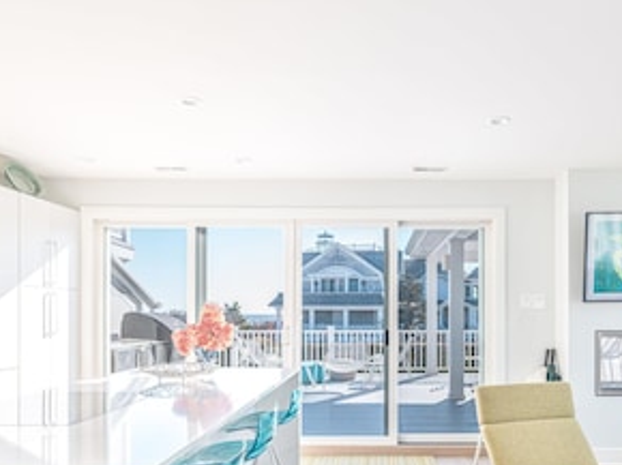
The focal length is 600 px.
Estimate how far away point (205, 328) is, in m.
3.23
